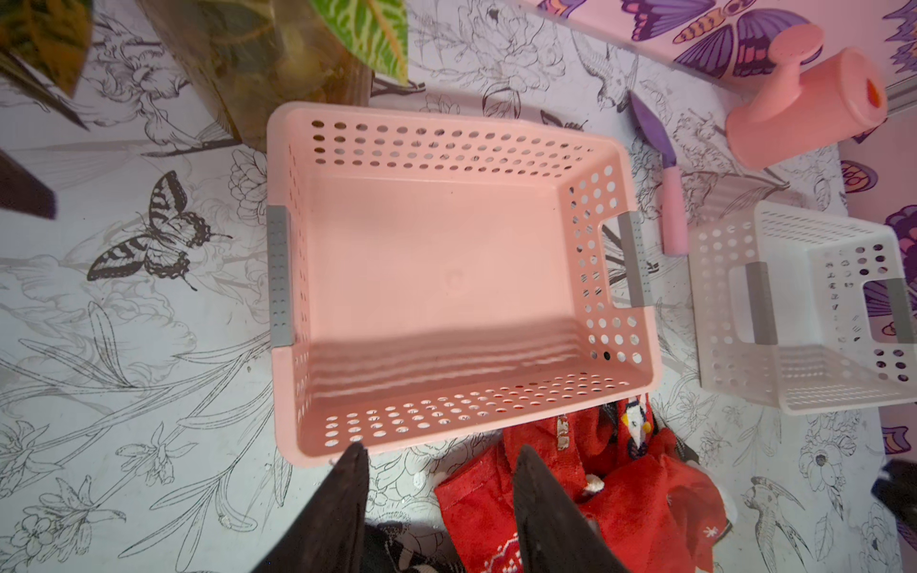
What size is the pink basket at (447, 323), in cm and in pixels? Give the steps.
Physical span ≈ 21.2 cm
Edges: (453, 116), (470, 432)
Apparent span = √((470 - 453)² + (432 - 116)²) = 316 px
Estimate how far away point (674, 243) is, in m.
0.390
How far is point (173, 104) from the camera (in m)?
0.258
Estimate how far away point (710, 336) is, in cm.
38.6
